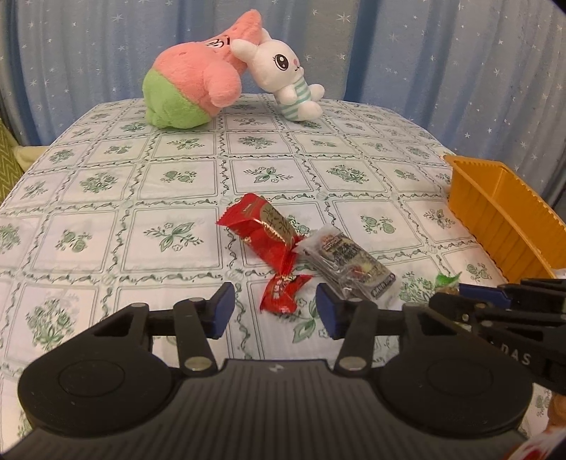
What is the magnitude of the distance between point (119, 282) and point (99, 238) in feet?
0.184

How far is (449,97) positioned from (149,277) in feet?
2.958

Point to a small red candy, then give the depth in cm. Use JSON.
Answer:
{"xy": [283, 292], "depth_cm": 17.0}

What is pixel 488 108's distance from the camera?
590mm

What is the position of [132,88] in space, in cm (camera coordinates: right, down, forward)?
(-43.3, -40.8, 63.9)

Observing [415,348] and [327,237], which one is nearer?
[415,348]

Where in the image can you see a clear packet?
(348, 260)

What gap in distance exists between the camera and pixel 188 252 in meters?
0.203

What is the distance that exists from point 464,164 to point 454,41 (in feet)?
1.948

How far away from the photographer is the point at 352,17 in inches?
18.19

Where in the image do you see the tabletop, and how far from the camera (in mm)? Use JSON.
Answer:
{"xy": [177, 170], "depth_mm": 281}

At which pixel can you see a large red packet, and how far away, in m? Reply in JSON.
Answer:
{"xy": [264, 228], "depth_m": 0.189}

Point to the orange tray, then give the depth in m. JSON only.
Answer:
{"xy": [495, 216], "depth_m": 0.216}

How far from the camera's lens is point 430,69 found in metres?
0.609

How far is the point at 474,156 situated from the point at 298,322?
91.3 centimetres

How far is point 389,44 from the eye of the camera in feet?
1.831

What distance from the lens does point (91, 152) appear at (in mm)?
298

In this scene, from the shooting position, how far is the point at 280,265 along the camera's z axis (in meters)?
0.192

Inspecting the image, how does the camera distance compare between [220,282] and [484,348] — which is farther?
[220,282]

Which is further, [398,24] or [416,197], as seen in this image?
[398,24]

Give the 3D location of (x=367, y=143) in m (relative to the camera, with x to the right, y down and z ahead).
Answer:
(0.149, -0.132, 0.402)

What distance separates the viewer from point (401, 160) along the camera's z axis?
0.376 m
